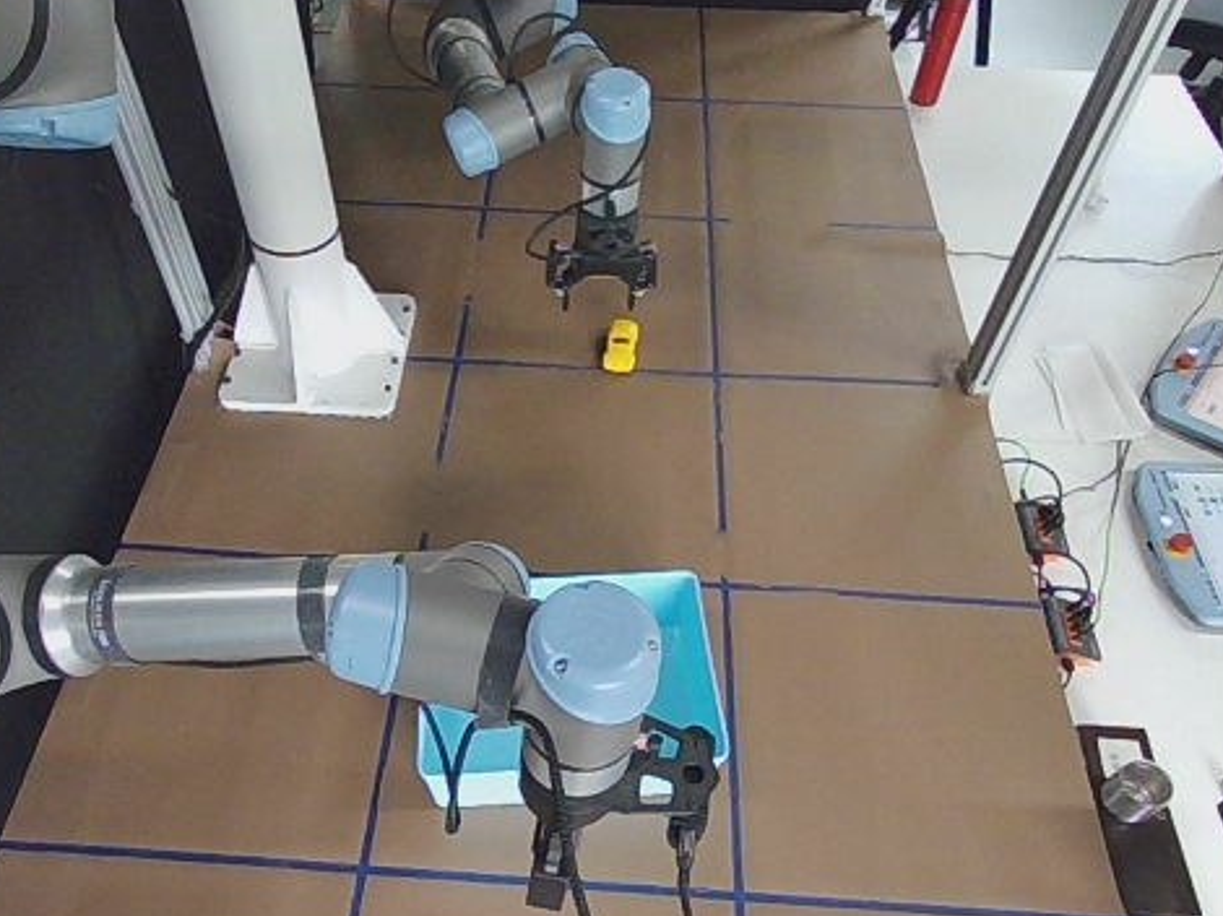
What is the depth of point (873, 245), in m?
1.645
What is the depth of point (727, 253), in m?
1.643
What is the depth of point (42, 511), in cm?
126.1
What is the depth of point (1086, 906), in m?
0.999
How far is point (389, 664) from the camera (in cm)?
55.4
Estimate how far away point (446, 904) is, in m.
1.004
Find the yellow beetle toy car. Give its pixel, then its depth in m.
(620, 357), 1.459 m
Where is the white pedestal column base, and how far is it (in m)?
(310, 331), 1.373 m
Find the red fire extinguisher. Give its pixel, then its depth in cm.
(940, 40), 201.3 cm
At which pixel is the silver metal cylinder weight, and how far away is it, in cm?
(1138, 789), 109.1 cm
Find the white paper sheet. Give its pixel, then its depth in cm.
(1091, 404), 156.4 cm
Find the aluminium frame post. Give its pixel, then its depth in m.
(1143, 32), 1.016 m
